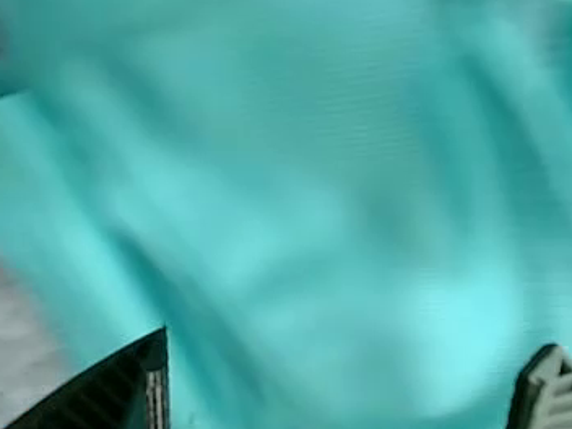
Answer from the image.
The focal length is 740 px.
Depth comparison between the point at <171, 52> and the point at <93, 416>: which is farther?
The point at <171, 52>.

Depth reading at the point at <556, 254>?
Approximately 0.179 m.

how far away is the point at <407, 366> from the camera in this shot
Approximately 0.175 m.

For the log: distance between the point at <171, 52> and the point at <407, 366>?
Approximately 0.089 m.

what depth is the point at <551, 33> at
Approximately 0.170 m.

